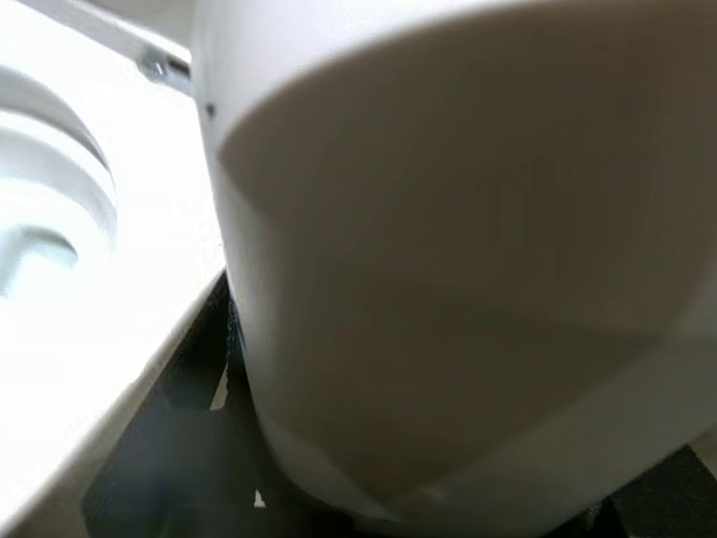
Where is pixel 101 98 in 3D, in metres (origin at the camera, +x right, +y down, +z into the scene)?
(-0.189, -0.126, 0.399)

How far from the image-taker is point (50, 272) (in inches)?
20.99

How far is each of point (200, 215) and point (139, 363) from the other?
0.367 ft

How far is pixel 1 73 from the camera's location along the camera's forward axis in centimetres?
40.1

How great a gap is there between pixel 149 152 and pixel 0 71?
5.10 inches

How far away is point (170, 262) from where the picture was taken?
381 mm

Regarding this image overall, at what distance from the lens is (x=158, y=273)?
0.376 meters

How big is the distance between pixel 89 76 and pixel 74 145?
7.6 cm

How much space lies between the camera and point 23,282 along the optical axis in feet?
1.726

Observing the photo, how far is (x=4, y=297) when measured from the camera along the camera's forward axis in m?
0.511

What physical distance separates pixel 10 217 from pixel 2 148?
74 mm

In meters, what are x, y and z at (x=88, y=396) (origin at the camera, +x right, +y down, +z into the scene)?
(-0.173, 0.081, 0.344)

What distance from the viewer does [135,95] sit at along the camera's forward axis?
0.404 m

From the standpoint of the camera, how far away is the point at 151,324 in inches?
14.40

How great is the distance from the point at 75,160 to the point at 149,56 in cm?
12.4

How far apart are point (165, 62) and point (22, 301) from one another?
0.939 feet

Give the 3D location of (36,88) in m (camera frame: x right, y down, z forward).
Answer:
(-0.240, -0.135, 0.402)

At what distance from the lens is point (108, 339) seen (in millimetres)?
357
